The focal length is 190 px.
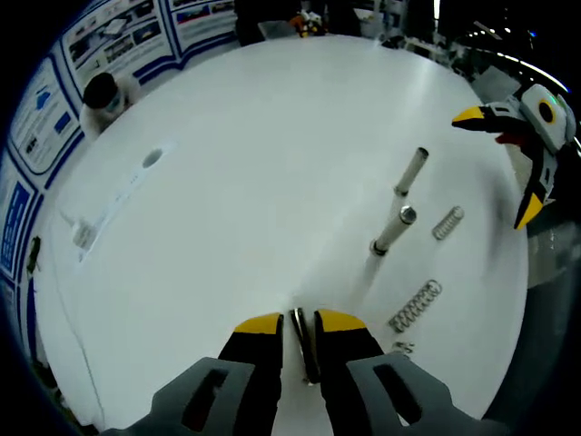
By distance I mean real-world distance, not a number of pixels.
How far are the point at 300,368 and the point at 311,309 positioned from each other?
48 millimetres

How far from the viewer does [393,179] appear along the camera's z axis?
7.35 inches

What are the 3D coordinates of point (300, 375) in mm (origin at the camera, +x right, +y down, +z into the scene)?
(4, 112, 108)

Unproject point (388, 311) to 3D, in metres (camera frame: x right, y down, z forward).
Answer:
(0.074, 0.070, 0.127)

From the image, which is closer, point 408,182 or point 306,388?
point 306,388

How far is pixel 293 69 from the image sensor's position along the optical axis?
14.61 inches

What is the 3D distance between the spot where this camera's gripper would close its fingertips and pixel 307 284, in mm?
29

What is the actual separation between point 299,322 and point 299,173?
141mm

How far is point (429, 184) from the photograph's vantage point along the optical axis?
0.182m

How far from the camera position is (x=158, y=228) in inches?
6.79

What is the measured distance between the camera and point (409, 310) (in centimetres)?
11.8

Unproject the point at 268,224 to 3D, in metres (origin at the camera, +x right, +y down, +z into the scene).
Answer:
(-0.023, 0.002, 0.168)

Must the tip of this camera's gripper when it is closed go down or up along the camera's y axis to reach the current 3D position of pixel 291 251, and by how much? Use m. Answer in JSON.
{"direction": "up", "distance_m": 0.035}

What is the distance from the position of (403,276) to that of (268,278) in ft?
0.369

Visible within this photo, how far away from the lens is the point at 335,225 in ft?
0.540

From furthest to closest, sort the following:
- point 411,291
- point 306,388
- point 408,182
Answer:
point 408,182, point 411,291, point 306,388

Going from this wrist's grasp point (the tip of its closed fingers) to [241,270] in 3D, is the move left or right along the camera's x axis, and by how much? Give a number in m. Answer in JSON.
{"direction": "left", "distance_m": 0.047}

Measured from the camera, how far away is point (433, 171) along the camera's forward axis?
19.2cm

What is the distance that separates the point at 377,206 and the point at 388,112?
206 millimetres

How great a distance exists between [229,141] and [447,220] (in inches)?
10.82

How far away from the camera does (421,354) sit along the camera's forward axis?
0.342 feet

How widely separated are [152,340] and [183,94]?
0.546 metres

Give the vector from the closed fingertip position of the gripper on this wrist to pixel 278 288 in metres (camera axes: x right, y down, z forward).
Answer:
(-0.016, -0.008, 0.026)

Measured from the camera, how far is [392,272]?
0.141 m

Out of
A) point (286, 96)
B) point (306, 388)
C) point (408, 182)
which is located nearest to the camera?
point (306, 388)

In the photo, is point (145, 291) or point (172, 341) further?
point (145, 291)

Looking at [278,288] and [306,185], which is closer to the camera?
[278,288]
